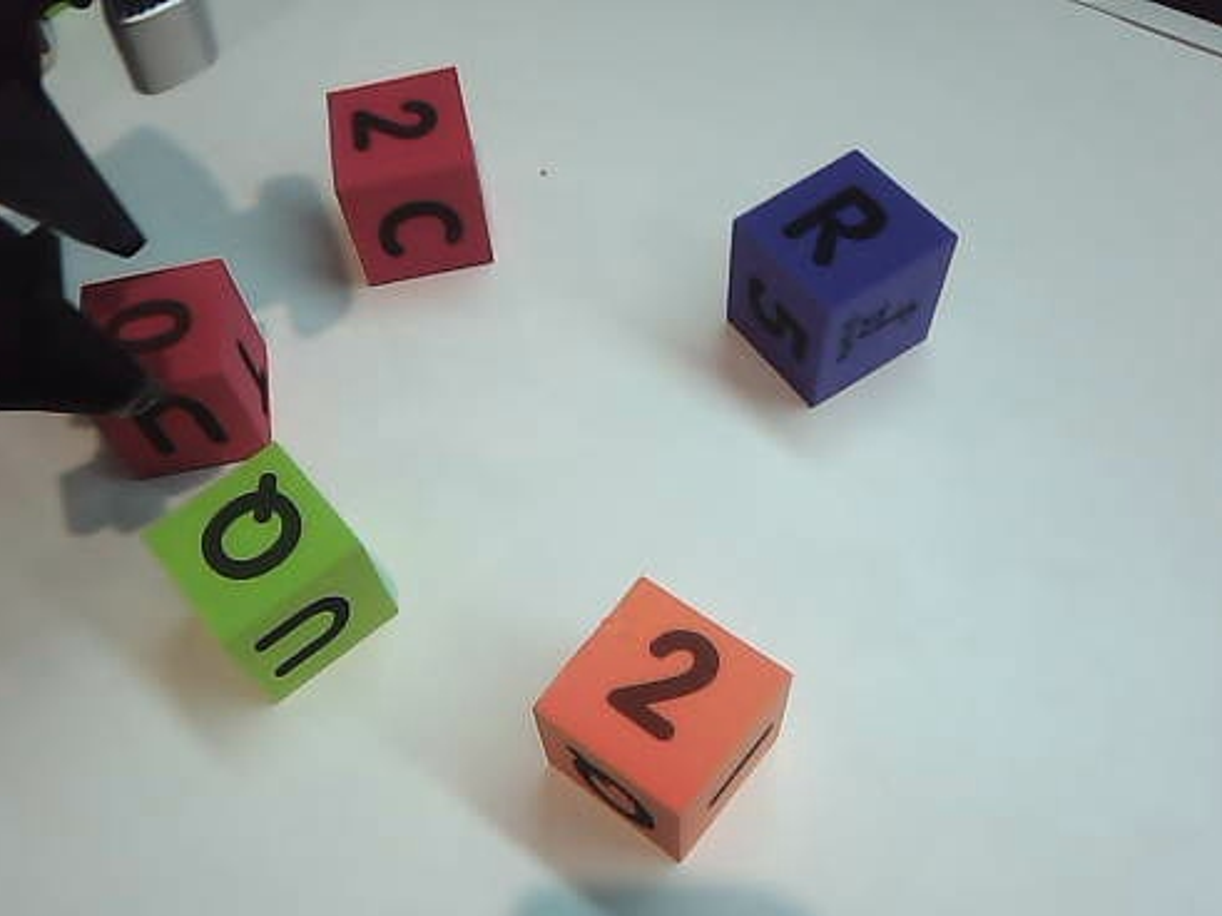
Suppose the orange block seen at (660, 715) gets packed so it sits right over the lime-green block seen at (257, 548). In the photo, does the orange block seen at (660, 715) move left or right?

left

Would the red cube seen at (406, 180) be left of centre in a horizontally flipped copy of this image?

no

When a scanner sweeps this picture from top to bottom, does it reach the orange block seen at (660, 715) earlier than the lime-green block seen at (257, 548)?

no

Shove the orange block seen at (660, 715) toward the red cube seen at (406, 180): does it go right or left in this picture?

left

